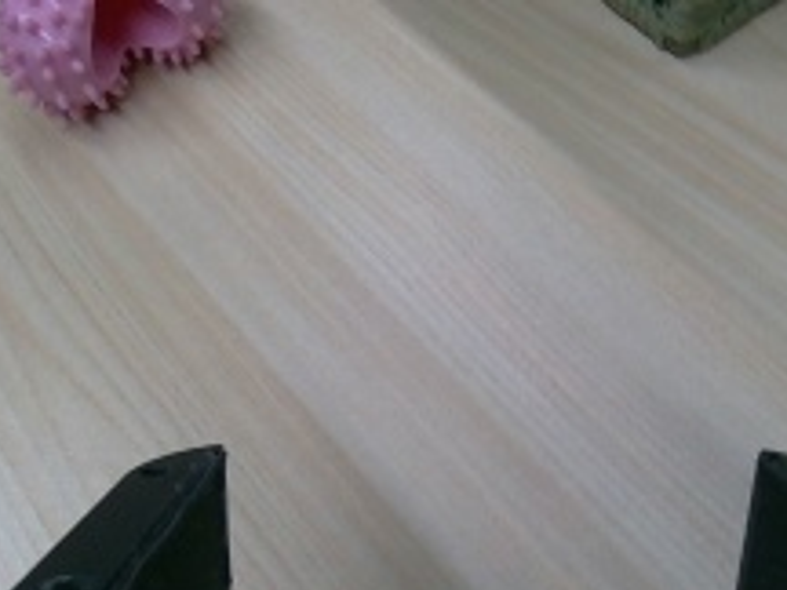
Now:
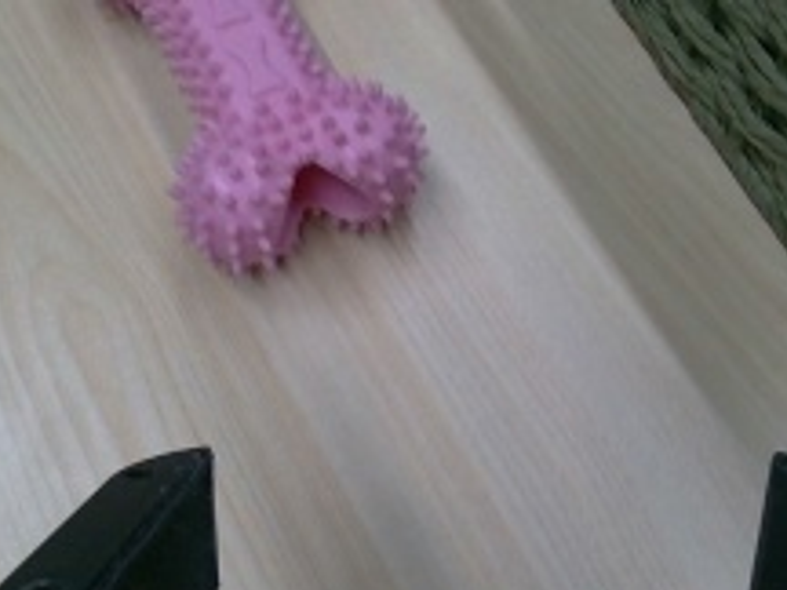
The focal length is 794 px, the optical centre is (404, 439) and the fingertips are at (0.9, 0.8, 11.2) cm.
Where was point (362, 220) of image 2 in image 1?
[181, 47]
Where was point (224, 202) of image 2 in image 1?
[25, 27]
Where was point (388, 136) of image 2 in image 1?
out of view
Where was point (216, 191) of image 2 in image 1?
[18, 19]
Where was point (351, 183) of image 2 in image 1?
[161, 5]
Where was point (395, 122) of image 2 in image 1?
out of view
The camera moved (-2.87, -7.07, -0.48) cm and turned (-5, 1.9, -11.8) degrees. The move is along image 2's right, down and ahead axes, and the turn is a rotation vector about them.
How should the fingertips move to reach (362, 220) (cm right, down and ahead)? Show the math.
In image 1: (181, 47)
Lens distortion: small
Corrected for the turn = (181, 47) rotated by (5, -1.9, 11.8) degrees = (238, -90)
Parallax in y = -90 - 220 = -310 px
Pixels from centre = -90 - 439 = -529 px
Depth = (focal length * move down - pixels from centre * move ahead) / parallax = (794 * (-7.07) - (-529) * (-0.48)) / (-310) = (-5613.58 - 253.92) / (-310) = -5867.5 / (-310) = 18.9 cm
Right of the camera = (x - centre x) * depth / focal length = (362 - 404) * 18.9 / 794 = -1.0 cm
Down from the camera = (y - centre y) * depth / focal length = (220 - 439) * 18.9 / 794 = -5.2 cm
From the fingertips = (right, down, depth) - fingertips = (-1.0, -5.2, 18.9) - (0.9, 0.8, 11.2) = (-1.9, -6.0, 7.7) cm
Between the fingers? no
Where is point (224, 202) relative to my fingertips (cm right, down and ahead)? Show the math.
In image 1: (25, 27)
Lens distortion: small
Corrected for the turn = (25, 27) rotated by (5, -1.9, 11.8) degrees = (77, -151)
Parallax in y = -151 - 202 = -353 px
Pixels from centre = -151 - 439 = -590 px
Depth = (focal length * move down - pixels from centre * move ahead) / parallax = (794 * (-7.07) - (-590) * (-0.48)) / (-353) = (-5613.58 - 283.2) / (-353) = -5896.78 / (-353) = 16.7 cm
Right of the camera = (x - centre x) * depth / focal length = (224 - 404) * 16.7 / 794 = -3.8 cm
Down from the camera = (y - centre y) * depth / focal length = (202 - 439) * 16.7 / 794 = -5.0 cm
From the fingertips = (right, down, depth) - fingertips = (-3.8, -5.0, 16.7) - (0.9, 0.8, 11.2) = (-4.7, -5.8, 5.5) cm
Between the fingers? no
